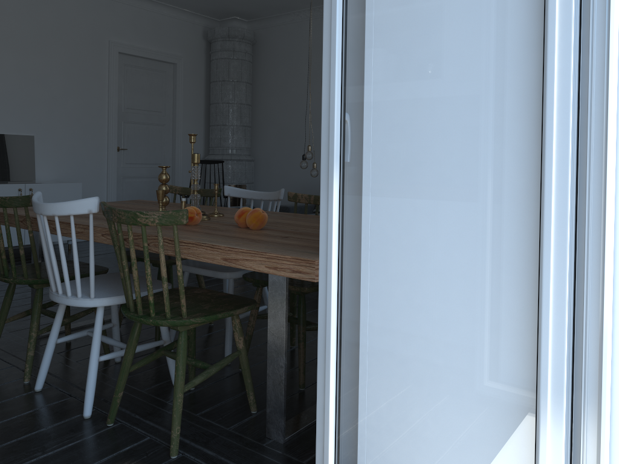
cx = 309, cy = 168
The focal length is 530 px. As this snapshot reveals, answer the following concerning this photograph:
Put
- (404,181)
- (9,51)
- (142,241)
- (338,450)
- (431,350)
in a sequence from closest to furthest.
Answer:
(142,241)
(9,51)
(338,450)
(431,350)
(404,181)

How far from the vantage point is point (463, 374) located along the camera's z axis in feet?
50.5

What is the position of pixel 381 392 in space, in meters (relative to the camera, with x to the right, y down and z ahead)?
(2.04, 6.31, 15.01)

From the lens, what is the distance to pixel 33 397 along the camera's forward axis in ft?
7.18

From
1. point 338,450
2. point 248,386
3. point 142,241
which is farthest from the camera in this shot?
point 338,450

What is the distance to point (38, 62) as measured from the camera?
5948 mm

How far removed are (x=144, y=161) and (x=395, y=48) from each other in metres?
11.2

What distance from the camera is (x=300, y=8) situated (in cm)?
726

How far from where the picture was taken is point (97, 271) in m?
2.56

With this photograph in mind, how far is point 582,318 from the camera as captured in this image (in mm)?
1004

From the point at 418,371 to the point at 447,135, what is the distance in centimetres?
716

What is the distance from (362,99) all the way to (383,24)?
240 cm

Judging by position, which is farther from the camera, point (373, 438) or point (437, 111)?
point (437, 111)

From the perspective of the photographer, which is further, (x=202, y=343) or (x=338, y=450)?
(x=338, y=450)

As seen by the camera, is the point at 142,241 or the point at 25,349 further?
the point at 25,349

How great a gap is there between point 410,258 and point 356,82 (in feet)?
18.7

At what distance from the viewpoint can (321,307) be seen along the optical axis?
4.25ft

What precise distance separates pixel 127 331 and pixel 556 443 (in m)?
2.59

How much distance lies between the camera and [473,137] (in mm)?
16732

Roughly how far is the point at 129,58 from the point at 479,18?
12.6 m

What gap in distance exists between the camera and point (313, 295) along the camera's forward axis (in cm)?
396

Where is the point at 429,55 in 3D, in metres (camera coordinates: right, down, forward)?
(3.75, -3.54, 16.64)

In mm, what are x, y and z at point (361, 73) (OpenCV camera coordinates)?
(1606, -2958, 16536)
